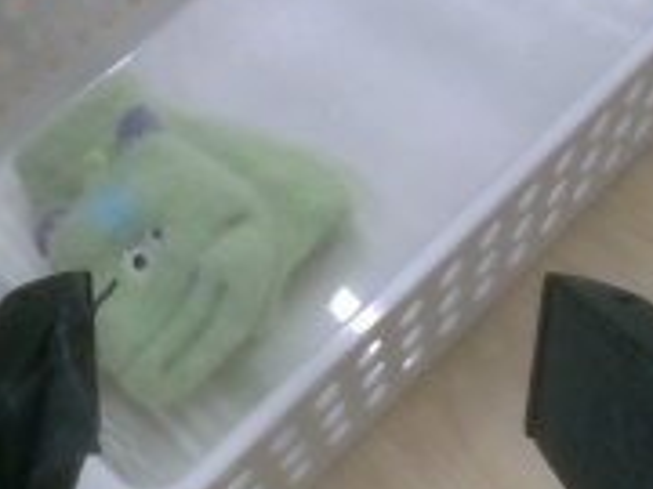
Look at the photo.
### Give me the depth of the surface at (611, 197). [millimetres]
270 millimetres.

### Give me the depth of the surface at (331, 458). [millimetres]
227 millimetres.

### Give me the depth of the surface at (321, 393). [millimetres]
186 millimetres.

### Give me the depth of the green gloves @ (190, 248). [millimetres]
222 millimetres.

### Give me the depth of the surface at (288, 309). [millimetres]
265 millimetres.

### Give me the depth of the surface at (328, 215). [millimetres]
254 millimetres.

